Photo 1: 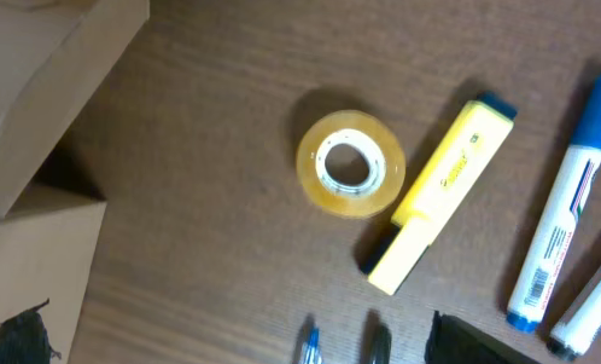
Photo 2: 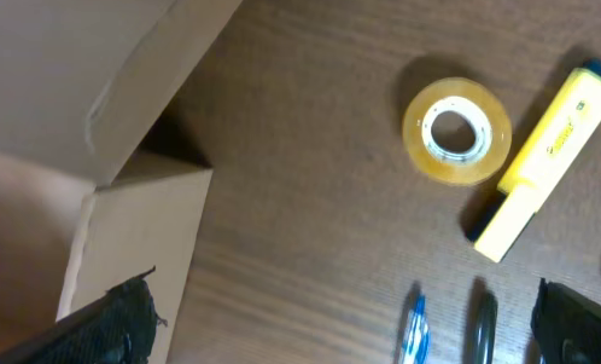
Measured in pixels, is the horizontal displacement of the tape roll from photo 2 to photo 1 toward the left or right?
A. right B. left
B
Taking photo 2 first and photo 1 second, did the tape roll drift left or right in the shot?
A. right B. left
B
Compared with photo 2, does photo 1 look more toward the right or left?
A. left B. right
B
